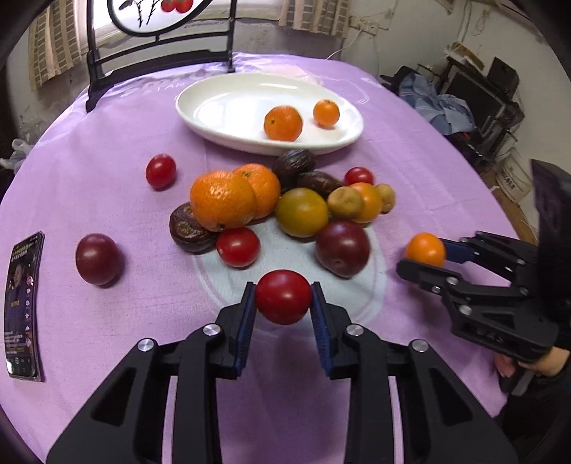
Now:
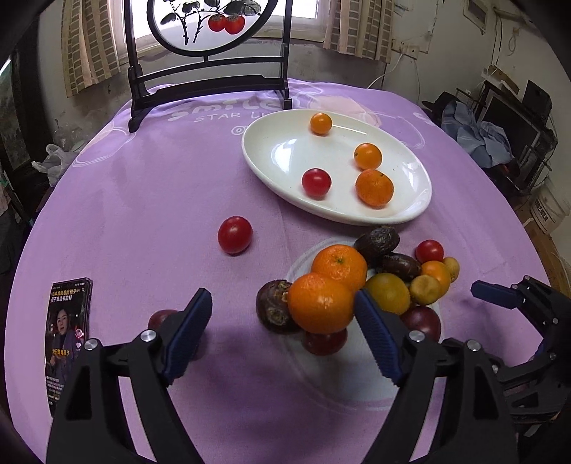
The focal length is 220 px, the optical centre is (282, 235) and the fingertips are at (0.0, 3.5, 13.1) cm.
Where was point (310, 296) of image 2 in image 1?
[203, 189]
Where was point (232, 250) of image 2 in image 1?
[157, 185]
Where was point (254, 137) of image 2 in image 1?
[190, 96]
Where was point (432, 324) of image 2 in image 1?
[357, 238]
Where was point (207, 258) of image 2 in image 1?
[137, 196]
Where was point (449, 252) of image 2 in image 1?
[384, 181]
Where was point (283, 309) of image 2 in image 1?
[191, 221]
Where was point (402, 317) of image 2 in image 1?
[320, 230]
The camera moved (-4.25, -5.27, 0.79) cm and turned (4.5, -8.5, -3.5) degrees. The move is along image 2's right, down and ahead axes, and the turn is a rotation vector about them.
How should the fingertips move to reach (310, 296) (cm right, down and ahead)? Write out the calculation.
In image 1: (203, 189)
Lens distortion: small
With the camera's turn undone = (203, 189) rotated by (-4.5, 8.5, 3.5) degrees = (241, 205)
Shift in y = 205 − 296 = -91 px
Pixels from centre = 205 − 235 = -30 px
Depth = (focal length × move down − pixels from centre × move ahead) / shift = (220 × (-5.27) − (-30) × 0.79) / (-91) = (-1159.4 − (-23.7)) / (-91) = -1135.7 / (-91) = 12.5 cm
Right of the camera ≈ 1.7 cm
Down from the camera ≈ 3.6 cm
Offset = (right, down, depth) − fingertips = (1.7, 3.6, 12.5) − (0.0, 3.5, 13.1) = (1.7, 0.1, -0.6) cm
If I closed now, would that point be between the fingertips? yes
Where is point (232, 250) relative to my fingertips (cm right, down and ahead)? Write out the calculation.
In image 1: (157, 185)
Lens distortion: too large to triangulate
Depth ≈ 18.6 cm
Right of the camera ≈ -4.3 cm
Down from the camera ≈ 1.4 cm
Offset = (right, down, depth) − fingertips = (-4.3, 1.4, 18.6) − (0.0, 3.5, 13.1) = (-4.3, -2.1, 5.5) cm
If I closed now, would that point be between the fingertips? no
